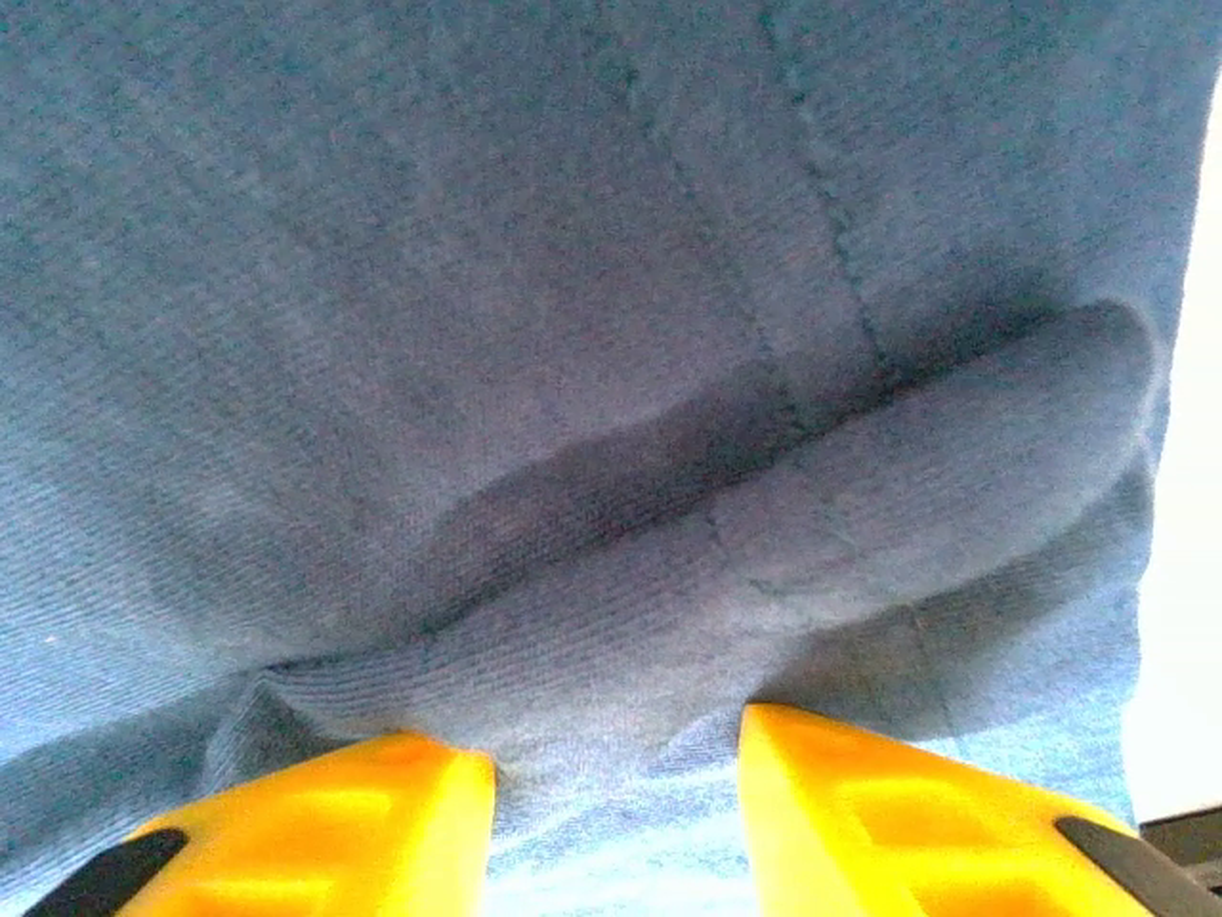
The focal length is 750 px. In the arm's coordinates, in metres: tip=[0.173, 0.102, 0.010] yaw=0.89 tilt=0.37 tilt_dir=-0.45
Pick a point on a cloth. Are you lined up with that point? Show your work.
Cloth: at (802, 537)
Spot straight below the gripper: (614, 744)
Gap right in the image ≈ 0.017 m
Gap up in the image ≈ 0.039 m
Image right, in the arm's axes = (cos(yaw), sin(yaw)) = (cos(0.89), sin(0.89)) = (0.629, 0.777)
Image up, in the arm's axes = (-sin(yaw), cos(yaw)) = (-0.777, 0.629)
Move = gap right × image right + gap up × image up = 0.017 × (0.629, 0.777) + 0.039 × (-0.777, 0.629) = (-0.020, 0.038) m
Target = tip + move = (0.173, 0.102) + (-0.020, 0.038) = (0.153, 0.140) m
Distance to move = √((-0.020)² + 0.038²) = 0.043 m
Lined up (within 0.02 m)? 0.043 ≥ 0.02, so no
